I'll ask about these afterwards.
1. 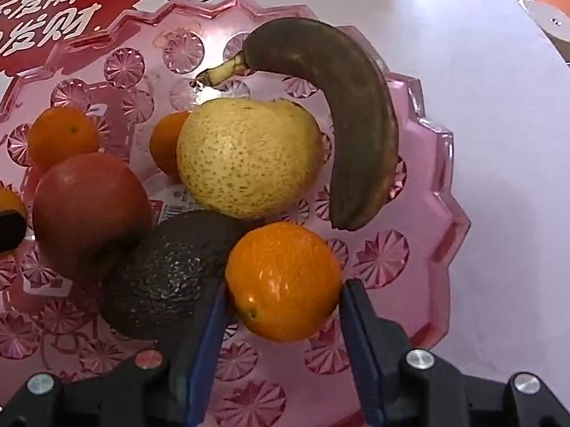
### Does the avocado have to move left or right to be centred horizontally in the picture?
right

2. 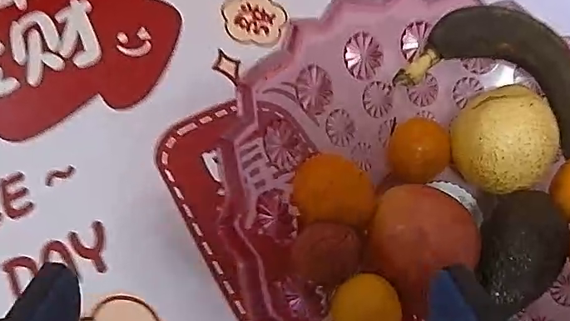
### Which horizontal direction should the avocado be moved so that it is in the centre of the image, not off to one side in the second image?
left

